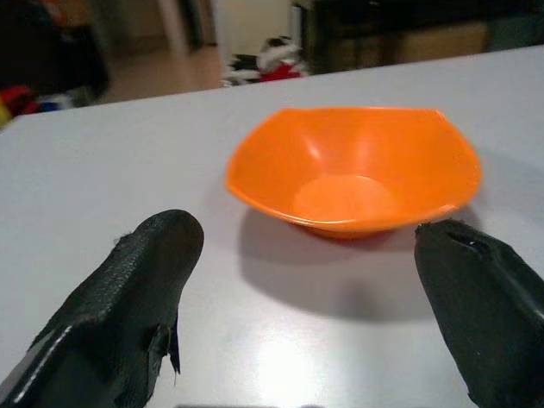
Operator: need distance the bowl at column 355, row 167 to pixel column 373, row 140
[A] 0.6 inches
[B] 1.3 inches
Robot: B
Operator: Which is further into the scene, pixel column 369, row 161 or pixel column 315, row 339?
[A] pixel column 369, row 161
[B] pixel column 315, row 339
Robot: A
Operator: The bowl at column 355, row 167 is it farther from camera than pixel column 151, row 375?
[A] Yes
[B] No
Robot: A
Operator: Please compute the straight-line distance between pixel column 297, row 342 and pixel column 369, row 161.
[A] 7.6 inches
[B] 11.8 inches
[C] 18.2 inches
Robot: A
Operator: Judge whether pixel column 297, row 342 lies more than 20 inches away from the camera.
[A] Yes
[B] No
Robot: B
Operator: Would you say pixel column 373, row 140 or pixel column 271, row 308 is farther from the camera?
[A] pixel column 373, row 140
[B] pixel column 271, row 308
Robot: A
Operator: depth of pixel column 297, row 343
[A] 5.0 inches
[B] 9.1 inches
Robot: B
